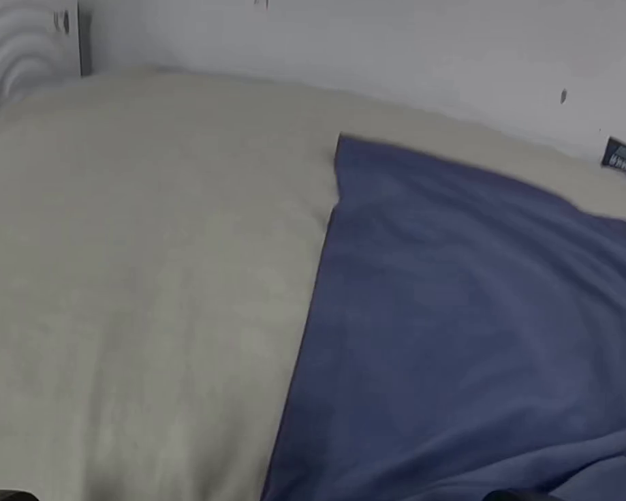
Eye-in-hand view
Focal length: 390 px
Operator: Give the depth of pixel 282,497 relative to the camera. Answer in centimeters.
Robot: Approx. 13.7 centimeters.
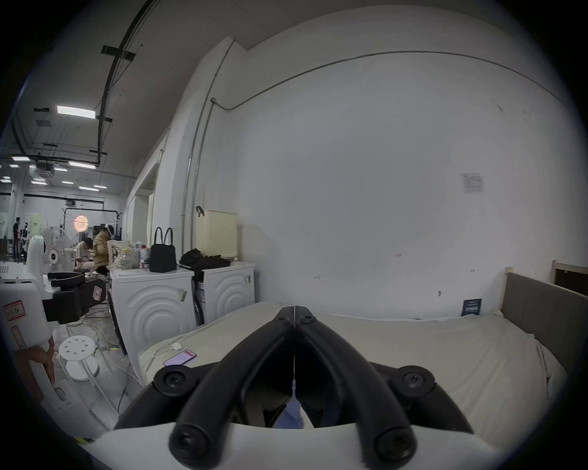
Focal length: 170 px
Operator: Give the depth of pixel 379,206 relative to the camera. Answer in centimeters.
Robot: Approx. 118.9 centimeters.
